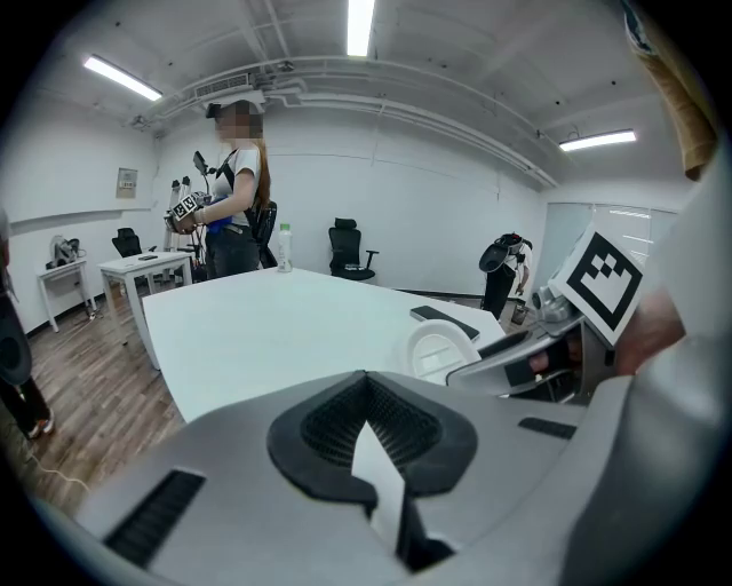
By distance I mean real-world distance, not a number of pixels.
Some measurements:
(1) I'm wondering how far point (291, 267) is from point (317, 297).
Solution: Around 31 cm.
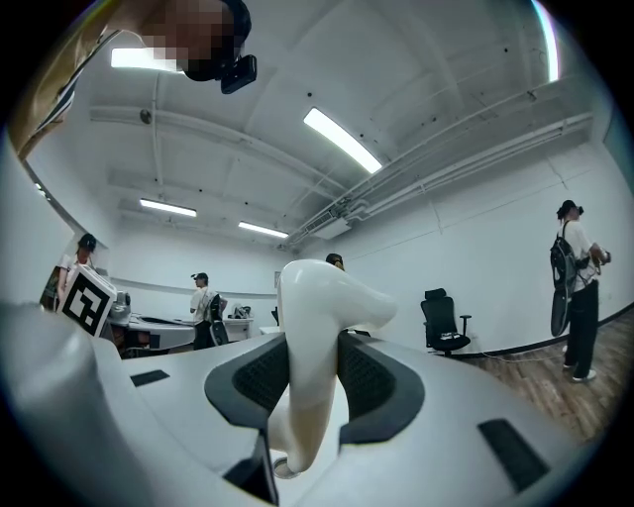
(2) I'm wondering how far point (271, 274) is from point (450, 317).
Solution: Around 461 cm.
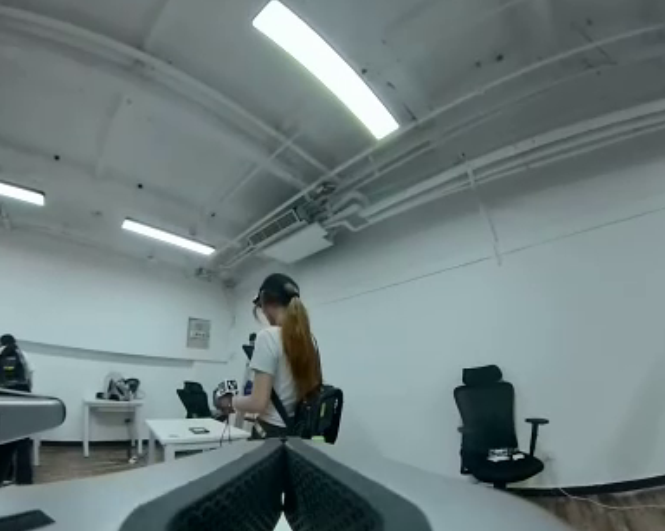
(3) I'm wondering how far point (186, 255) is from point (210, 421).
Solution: Around 308 cm.
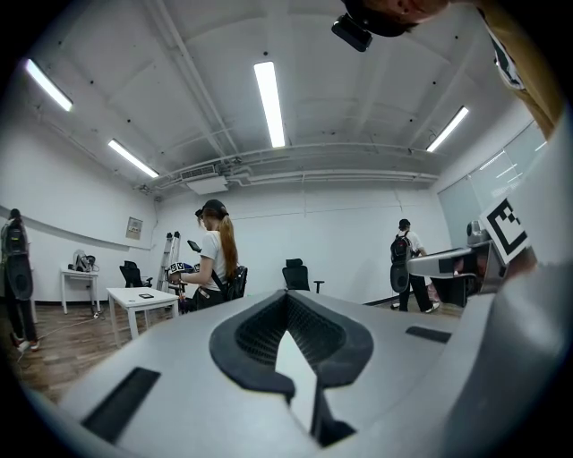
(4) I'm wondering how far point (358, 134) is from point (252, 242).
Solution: Around 351 cm.
